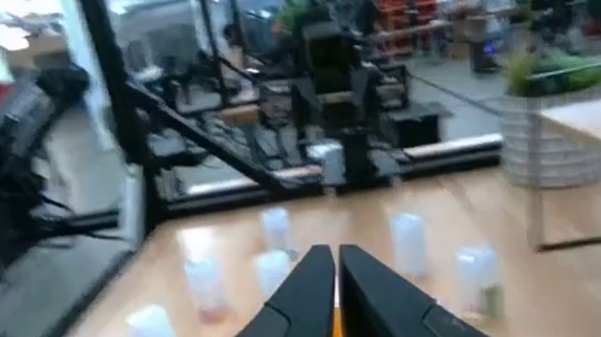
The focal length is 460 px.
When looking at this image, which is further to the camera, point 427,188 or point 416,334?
point 427,188

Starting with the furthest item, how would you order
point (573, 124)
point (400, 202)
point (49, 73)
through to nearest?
point (49, 73) > point (400, 202) > point (573, 124)

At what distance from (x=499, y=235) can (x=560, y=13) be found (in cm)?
375.3

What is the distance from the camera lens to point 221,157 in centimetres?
75.1

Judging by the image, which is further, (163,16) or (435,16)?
(435,16)

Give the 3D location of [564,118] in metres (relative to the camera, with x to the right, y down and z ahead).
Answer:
(0.223, -0.042, 0.394)

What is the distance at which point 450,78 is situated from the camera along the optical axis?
370.9 cm

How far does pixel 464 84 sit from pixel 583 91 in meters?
3.154

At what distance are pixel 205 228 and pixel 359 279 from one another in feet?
2.179

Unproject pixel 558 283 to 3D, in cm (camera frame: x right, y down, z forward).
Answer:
(23.4, 10.5, 41.6)

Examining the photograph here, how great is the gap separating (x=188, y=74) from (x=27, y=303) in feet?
5.745

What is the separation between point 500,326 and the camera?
1.231 ft

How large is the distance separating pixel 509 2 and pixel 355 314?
4330 mm

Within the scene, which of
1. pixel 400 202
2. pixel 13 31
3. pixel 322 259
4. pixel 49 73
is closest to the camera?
pixel 322 259

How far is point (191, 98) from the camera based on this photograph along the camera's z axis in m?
2.183

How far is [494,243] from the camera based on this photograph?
1.660 feet

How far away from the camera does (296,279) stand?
83mm

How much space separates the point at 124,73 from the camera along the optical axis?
734 mm

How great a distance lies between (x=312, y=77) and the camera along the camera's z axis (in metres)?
0.565

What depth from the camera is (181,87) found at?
7.170 feet

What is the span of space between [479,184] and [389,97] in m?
0.211

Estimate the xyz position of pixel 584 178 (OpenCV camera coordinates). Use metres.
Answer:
(0.369, 0.013, 0.602)

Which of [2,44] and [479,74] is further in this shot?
[479,74]
